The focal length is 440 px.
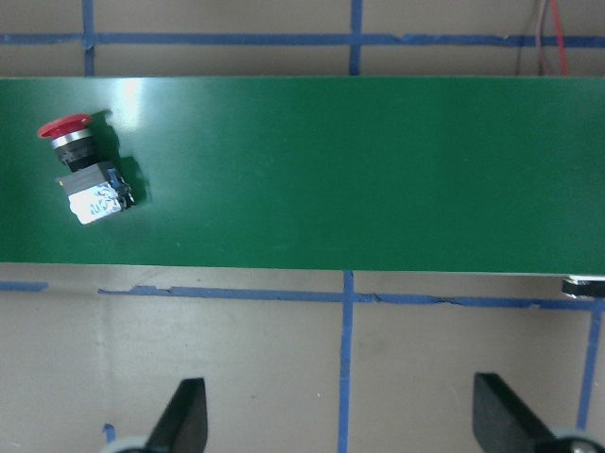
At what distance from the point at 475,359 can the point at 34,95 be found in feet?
1.477

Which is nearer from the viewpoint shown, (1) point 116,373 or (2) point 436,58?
(2) point 436,58

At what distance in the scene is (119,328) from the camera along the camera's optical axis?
17.34 inches

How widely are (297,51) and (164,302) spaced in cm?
27.1

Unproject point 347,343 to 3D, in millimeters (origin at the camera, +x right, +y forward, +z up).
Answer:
(39, 431, -118)

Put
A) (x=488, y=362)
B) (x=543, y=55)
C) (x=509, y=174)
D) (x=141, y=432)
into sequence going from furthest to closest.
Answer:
(x=141, y=432) → (x=488, y=362) → (x=543, y=55) → (x=509, y=174)

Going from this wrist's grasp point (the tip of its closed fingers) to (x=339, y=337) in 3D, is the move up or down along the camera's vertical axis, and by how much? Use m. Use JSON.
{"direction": "down", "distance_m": 0.052}

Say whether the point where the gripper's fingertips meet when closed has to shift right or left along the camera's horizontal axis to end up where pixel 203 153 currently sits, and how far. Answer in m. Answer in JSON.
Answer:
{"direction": "left", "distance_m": 0.091}

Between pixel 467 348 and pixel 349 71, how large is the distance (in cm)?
28.7

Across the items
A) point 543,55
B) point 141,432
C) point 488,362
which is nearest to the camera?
point 543,55

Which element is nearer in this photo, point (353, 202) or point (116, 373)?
point (353, 202)

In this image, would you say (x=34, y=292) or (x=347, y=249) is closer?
(x=347, y=249)

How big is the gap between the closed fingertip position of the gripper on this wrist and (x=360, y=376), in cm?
29.4

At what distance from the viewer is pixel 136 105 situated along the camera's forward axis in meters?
0.334

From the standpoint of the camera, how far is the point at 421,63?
385 millimetres

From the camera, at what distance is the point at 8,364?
1.487 feet

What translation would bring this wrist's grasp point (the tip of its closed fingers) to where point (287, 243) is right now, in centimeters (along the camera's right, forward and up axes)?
(-2.7, 18.4, 4.4)

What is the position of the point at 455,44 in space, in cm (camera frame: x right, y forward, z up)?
(12.9, 38.1, 15.7)

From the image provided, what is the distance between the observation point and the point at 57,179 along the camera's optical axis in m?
0.334

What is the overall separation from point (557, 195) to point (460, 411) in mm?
239

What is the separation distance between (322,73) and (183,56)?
12.6cm

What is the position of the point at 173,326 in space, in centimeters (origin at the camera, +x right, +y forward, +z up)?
(-13.4, 43.7, -10.2)

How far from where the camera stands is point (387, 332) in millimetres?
427

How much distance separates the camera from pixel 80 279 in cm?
43.4

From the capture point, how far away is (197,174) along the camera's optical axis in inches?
13.39

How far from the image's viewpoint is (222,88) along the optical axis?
32.8cm

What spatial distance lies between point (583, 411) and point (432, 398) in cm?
15.0
